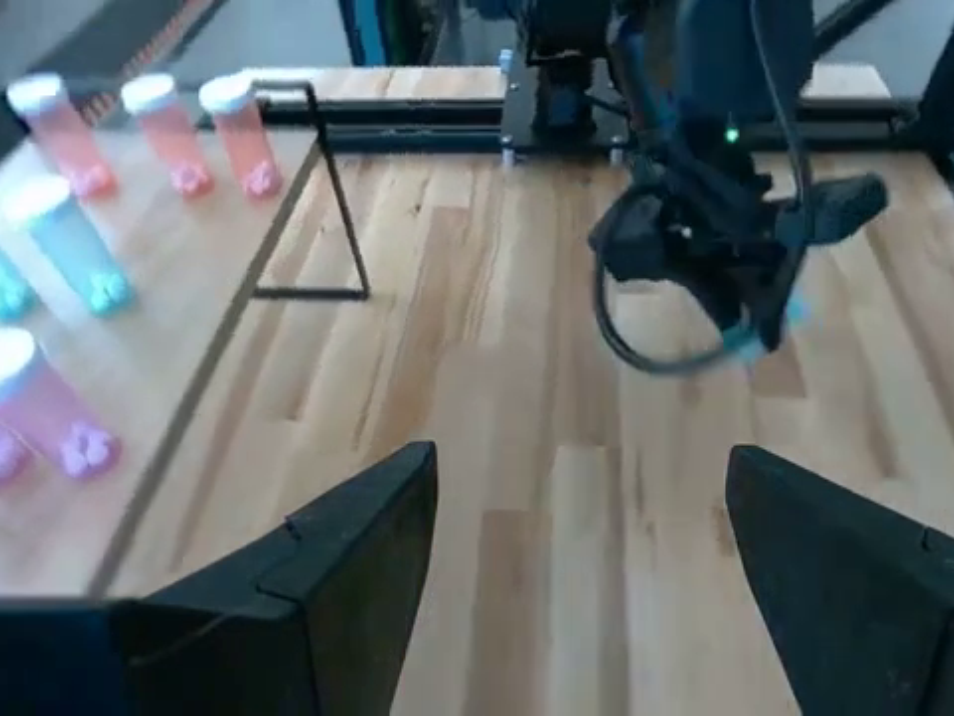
Input: what's the forward distance to the pink bottle near (x=0, y=374) from the fingertips along the approach axis
A rough figure will do.
Output: 0.10 meters or so.
Input: Relative to the hand, does the pink bottle near (x=0, y=374) fall on the left or right?
Output: left
